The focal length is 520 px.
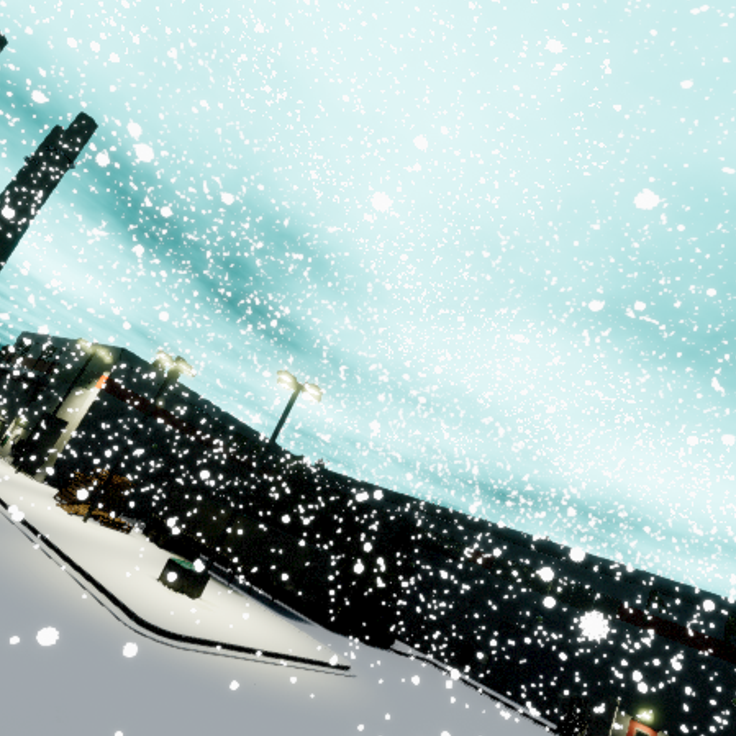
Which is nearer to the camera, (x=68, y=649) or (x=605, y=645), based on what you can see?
(x=68, y=649)

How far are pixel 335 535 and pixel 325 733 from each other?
21.8m

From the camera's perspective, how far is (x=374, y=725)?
15.1m

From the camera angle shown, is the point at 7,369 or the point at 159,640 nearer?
the point at 159,640

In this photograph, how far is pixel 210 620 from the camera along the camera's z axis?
18035mm

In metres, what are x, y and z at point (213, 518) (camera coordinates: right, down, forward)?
(-9.97, 9.97, 33.38)

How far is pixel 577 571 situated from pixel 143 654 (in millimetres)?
30869

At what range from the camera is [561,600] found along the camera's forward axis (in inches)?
1360

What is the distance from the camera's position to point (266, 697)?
44.0 feet

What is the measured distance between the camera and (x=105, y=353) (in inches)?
1471

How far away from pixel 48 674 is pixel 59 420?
35816 mm

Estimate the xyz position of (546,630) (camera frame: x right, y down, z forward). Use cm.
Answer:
(1216, 1798, 3388)

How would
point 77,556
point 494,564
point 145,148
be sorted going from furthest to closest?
point 494,564
point 77,556
point 145,148

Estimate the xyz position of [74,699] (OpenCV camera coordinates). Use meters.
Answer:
(-5.24, 5.95, 8.93)

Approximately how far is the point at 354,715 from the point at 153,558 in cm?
1486

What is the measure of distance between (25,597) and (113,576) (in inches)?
216

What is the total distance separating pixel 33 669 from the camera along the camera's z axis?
9.39 meters

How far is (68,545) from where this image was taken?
65.6ft

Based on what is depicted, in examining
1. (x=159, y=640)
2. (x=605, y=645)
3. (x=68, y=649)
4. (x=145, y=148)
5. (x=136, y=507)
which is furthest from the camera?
(x=136, y=507)

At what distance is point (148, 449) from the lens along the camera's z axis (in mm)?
41330

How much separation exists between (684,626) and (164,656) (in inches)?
1215

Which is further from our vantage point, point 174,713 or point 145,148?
point 174,713

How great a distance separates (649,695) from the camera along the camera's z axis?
29.1m
